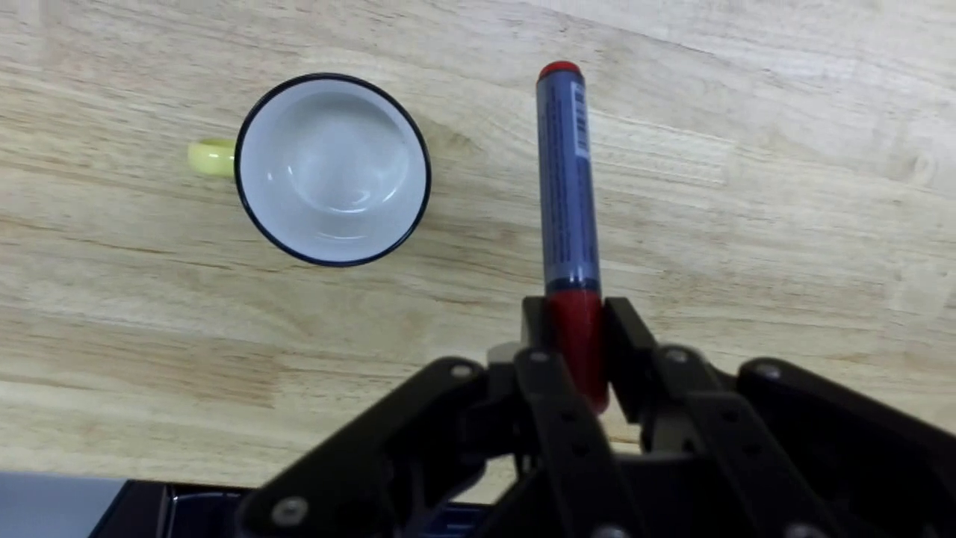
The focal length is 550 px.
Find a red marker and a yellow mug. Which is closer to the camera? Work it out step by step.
Red marker: at (567, 178), depth ≈ 18.1 cm
Yellow mug: at (340, 175), depth ≈ 35.0 cm
Depths: 18.1 < 35.0
Closer to the camera: red marker
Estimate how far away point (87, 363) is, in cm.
37.3
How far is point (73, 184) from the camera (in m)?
0.34
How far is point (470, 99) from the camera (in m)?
0.36
